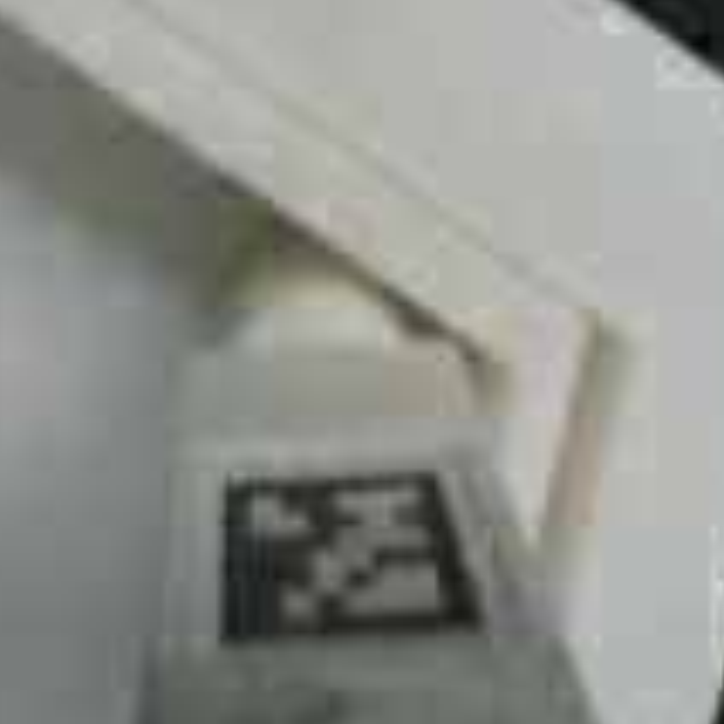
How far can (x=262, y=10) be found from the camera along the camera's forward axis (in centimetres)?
12.0

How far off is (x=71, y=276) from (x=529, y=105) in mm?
65

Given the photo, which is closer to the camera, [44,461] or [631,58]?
[631,58]

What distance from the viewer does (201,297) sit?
0.151 metres

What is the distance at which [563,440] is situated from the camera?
0.425ft

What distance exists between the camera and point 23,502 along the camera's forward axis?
152 mm

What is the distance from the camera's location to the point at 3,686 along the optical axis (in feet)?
0.509

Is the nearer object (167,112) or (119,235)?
(167,112)

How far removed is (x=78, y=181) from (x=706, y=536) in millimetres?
85

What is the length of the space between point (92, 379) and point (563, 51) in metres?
0.070

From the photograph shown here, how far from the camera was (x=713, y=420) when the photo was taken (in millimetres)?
131

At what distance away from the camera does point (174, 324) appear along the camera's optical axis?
0.494 feet

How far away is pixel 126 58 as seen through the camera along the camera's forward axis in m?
0.119

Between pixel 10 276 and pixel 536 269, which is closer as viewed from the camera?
pixel 536 269

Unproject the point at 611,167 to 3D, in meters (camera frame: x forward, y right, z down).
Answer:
(0.126, 0.028, -0.013)

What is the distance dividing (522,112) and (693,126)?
0.064 ft

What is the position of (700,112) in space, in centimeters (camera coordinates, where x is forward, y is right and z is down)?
(12.6, 3.8, -1.6)

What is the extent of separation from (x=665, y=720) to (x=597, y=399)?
0.080 ft

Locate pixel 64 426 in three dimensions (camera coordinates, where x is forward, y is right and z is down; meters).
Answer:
(0.151, -0.042, 0.005)

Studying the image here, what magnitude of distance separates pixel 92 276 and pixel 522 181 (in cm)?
6.1

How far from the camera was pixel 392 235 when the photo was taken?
125mm
